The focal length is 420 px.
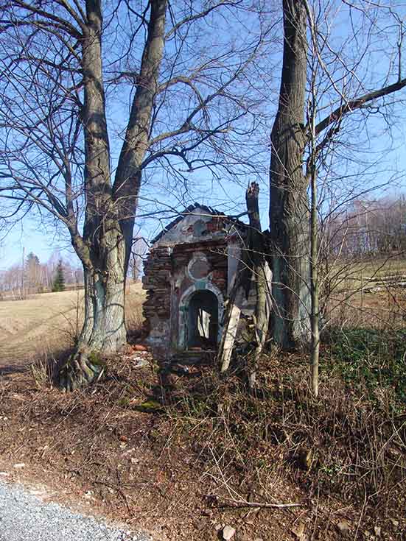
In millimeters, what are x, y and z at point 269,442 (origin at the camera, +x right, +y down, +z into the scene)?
(762, 1972, 4816)

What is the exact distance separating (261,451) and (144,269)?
6478 millimetres

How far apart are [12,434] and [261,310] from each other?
14.1 ft

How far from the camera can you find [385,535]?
3.66m

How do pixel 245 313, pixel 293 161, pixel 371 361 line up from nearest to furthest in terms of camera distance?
pixel 371 361
pixel 293 161
pixel 245 313

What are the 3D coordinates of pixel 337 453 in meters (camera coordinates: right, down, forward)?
(1.41, 1.92, 4.41)

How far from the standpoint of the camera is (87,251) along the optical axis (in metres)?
8.06

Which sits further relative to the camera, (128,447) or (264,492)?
(128,447)

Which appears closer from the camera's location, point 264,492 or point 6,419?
point 264,492

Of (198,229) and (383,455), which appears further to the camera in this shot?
(198,229)

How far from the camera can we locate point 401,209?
5695mm

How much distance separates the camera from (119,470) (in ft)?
16.5

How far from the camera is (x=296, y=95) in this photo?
6.66 m

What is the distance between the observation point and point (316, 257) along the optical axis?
4.93 m

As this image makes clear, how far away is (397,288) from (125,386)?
469 cm

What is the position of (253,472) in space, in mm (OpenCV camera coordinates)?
(538, 2166, 4500)

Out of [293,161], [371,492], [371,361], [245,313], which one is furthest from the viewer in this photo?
[245,313]

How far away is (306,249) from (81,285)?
25.7 meters

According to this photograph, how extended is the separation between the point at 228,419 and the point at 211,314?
22.0 ft

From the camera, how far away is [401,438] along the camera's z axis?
4406 mm

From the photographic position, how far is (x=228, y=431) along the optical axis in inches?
197

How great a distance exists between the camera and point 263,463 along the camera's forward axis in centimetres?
457

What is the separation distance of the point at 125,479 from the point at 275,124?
18.2 feet
